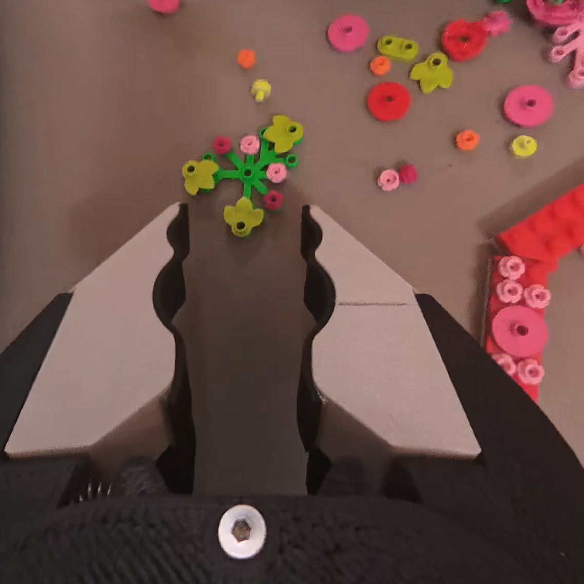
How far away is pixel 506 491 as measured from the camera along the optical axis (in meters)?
0.065

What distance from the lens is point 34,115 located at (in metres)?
0.170

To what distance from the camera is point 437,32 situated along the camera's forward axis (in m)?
0.162

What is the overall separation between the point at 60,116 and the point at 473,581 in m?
0.205

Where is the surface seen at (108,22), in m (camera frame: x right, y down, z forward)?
(-0.087, -0.128, 0.171)

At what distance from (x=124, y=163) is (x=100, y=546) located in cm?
15.2

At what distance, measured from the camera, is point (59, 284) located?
163mm

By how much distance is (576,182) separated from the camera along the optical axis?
0.509ft

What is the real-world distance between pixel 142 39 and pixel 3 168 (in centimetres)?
8.7

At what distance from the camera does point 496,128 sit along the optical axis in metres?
0.158

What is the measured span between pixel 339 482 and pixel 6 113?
0.209 meters

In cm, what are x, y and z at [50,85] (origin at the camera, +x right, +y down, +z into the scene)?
(-11.4, -9.7, 17.1)

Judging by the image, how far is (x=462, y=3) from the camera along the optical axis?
162mm

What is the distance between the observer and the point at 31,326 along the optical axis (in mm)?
81

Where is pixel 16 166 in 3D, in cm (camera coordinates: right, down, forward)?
(-12.6, -5.8, 16.8)

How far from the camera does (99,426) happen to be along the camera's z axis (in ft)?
0.216
